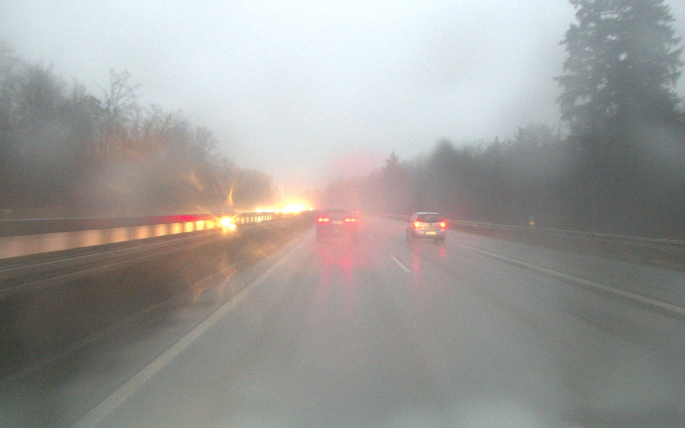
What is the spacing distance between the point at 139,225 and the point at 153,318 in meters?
3.86

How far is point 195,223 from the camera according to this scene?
1799 centimetres

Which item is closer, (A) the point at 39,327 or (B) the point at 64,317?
(A) the point at 39,327

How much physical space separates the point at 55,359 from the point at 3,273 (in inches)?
47.3

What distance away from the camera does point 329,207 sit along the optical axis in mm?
27427

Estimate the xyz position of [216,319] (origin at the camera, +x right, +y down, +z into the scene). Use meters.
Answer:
(-1.78, 1.42, 9.21)

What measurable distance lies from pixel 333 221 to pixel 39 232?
19390 millimetres

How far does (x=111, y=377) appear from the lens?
19.7 ft

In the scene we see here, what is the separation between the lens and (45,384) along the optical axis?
586 centimetres

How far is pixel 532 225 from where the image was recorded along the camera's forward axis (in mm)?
33271

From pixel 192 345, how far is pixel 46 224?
268 cm

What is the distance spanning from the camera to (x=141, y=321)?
8.98 metres

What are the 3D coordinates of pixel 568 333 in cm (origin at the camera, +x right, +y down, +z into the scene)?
(288, 145, 809)

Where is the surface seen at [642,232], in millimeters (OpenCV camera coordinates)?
(14387, 863, 30365)

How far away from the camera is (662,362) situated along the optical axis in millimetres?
6508

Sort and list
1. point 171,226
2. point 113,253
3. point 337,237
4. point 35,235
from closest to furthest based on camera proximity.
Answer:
point 35,235, point 113,253, point 171,226, point 337,237

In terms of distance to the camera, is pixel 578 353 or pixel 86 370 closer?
pixel 86 370

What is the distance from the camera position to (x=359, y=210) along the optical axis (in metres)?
27.5

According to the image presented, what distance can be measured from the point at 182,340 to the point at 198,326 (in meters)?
1.01

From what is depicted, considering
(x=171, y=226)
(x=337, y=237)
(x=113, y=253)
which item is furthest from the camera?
(x=337, y=237)

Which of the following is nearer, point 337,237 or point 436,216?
point 337,237

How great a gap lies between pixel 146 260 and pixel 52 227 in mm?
2995

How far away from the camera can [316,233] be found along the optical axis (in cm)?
2749
